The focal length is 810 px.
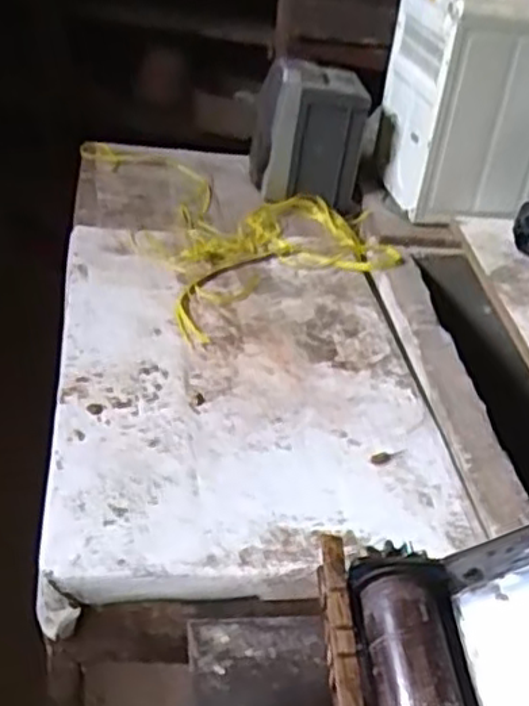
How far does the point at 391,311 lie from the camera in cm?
145.0

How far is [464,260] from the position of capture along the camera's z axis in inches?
64.60

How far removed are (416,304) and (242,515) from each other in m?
0.62

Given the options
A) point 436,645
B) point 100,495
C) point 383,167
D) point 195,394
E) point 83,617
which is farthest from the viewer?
point 383,167

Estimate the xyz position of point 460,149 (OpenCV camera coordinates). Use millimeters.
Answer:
(389, -398, 1652)

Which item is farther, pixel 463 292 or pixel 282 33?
pixel 282 33

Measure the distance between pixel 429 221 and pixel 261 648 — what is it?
112.2 centimetres

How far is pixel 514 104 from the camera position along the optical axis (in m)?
1.62

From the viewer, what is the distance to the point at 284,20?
2657 mm

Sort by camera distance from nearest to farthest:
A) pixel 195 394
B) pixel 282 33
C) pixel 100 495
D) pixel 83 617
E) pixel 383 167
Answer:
pixel 83 617, pixel 100 495, pixel 195 394, pixel 383 167, pixel 282 33

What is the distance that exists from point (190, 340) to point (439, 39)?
0.77 meters

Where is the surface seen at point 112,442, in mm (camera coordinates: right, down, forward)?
(-202, 121, 1084)

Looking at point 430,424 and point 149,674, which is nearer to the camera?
point 430,424

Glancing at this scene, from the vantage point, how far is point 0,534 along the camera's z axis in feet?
4.93

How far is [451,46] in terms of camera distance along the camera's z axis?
1.57 metres

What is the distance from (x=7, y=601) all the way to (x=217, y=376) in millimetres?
609

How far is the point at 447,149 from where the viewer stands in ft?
5.40

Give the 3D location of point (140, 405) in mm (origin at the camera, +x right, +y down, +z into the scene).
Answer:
(-176, 75, 1151)

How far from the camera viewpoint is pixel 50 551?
90.2cm

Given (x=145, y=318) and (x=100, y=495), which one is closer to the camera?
(x=100, y=495)

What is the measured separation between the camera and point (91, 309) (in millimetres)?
1357

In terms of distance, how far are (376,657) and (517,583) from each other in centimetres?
12.9

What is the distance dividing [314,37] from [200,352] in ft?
5.82
